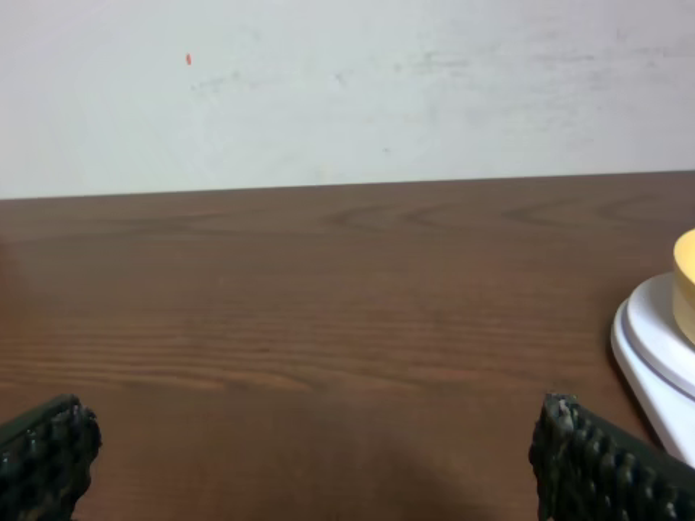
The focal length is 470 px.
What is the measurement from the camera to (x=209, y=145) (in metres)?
0.584

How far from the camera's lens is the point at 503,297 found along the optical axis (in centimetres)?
39.6

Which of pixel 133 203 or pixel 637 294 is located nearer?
pixel 637 294

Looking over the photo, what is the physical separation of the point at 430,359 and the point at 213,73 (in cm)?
41.3

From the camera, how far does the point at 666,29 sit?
1.706ft

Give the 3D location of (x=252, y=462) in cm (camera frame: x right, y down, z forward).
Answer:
(-5.6, 11.8, 27.0)

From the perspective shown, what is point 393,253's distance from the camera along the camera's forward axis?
46.2 cm

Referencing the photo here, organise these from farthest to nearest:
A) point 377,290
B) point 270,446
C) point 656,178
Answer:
point 656,178 > point 377,290 > point 270,446

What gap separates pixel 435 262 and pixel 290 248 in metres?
0.144

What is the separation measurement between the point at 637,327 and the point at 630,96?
36.9 centimetres

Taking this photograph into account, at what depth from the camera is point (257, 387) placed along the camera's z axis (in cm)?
31.9

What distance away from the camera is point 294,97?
0.554m

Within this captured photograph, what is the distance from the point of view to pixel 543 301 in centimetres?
38.9

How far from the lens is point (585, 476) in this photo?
8.4 centimetres

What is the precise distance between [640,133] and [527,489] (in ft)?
1.628

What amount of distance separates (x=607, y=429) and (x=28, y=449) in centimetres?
9.7

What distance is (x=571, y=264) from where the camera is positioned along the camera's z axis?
43.5cm

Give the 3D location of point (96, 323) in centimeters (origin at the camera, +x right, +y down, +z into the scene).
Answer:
(-21.3, 5.3, 38.4)

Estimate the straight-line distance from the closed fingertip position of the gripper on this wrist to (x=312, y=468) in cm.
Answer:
19.2

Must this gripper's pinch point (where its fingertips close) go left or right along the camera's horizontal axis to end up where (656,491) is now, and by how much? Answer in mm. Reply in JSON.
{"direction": "right", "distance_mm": 51}

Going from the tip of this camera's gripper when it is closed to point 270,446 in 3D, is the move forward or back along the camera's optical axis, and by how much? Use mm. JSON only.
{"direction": "forward", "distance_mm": 185}

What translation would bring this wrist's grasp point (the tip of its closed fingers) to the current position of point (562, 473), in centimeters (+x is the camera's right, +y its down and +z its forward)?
(4.7, 0.7, -0.4)

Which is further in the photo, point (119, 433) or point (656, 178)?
point (656, 178)

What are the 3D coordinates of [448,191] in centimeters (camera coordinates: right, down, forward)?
(12.0, -8.3, 57.8)

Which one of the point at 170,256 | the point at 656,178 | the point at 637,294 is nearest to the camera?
the point at 637,294

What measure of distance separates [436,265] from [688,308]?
199 millimetres
